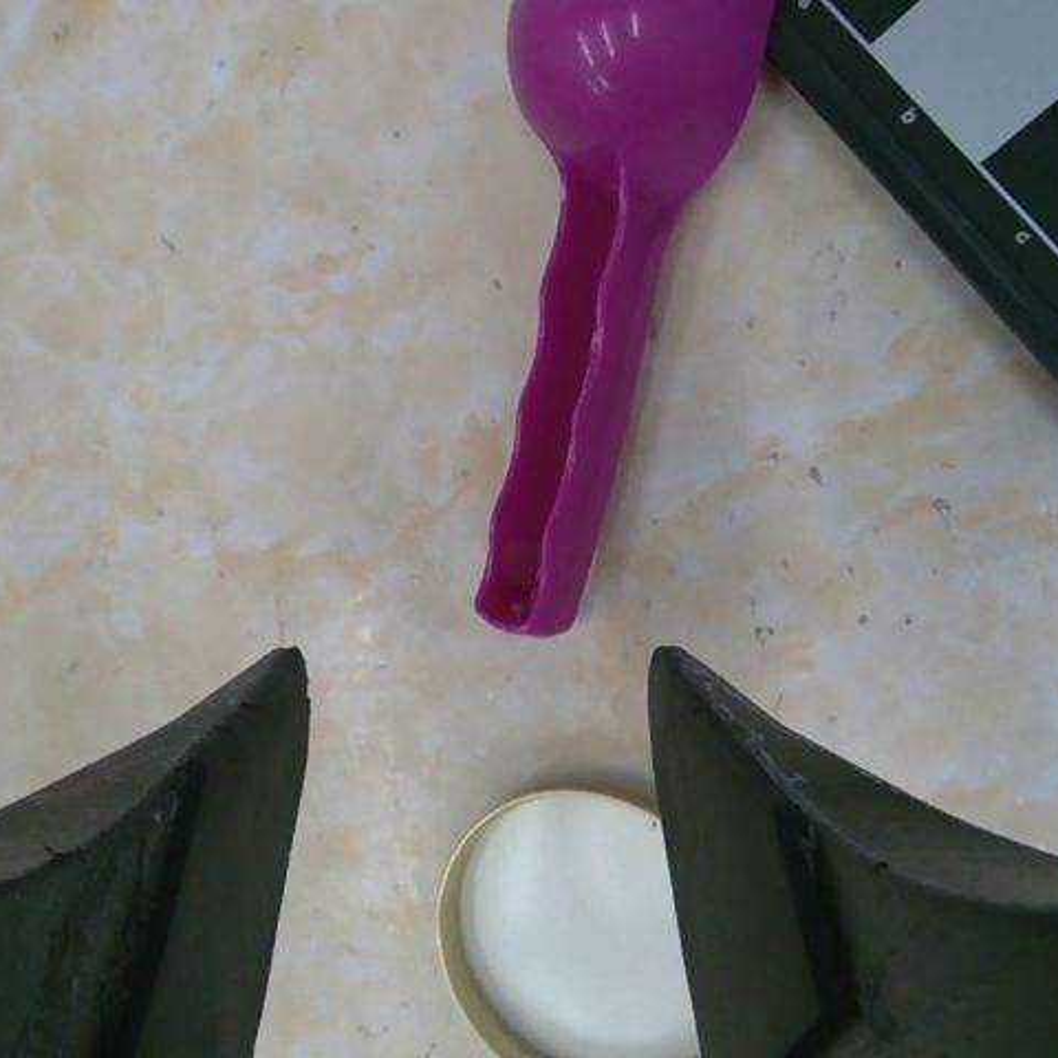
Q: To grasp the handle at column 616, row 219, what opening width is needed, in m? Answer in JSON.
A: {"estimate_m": 0.027}
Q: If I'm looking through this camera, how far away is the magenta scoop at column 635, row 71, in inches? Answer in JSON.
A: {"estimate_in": 8.1}
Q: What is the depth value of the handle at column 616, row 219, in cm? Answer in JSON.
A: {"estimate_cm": 22.2}
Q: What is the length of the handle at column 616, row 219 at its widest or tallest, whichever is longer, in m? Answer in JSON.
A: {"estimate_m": 0.112}
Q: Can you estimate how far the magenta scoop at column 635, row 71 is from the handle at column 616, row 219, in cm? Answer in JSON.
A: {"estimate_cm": 3.2}
